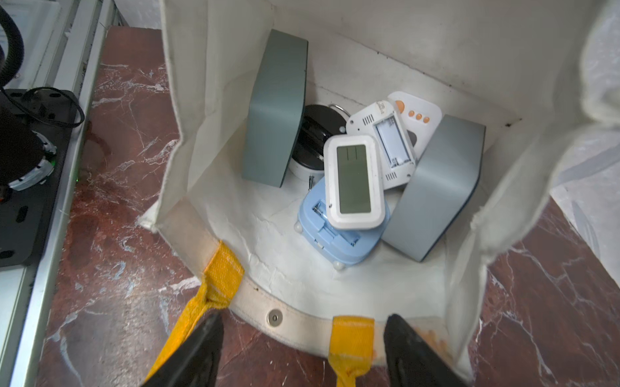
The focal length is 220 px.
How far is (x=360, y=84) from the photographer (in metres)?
0.271

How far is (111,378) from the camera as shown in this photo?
0.173 m

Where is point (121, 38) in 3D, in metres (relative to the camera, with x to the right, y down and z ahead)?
(-0.291, -0.223, 0.335)

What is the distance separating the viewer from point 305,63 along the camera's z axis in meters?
0.212

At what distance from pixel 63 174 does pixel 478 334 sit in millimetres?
494

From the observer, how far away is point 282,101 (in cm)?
17.9

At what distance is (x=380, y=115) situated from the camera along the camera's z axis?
0.776 ft

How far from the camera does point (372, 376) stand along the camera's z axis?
0.219 m

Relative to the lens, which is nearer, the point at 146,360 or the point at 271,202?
the point at 146,360

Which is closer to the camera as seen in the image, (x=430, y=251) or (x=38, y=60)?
(x=430, y=251)

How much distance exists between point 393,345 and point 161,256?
0.740 ft

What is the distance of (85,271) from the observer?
0.651 ft

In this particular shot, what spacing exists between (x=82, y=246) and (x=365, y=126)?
0.305 meters

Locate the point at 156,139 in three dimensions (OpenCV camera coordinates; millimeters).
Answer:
(-193, -63, 274)

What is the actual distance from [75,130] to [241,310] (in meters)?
0.277

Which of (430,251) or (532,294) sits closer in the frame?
(430,251)

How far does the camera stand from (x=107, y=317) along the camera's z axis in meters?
0.188

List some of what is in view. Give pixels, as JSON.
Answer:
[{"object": "limp canvas bag", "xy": [232, 133]}]
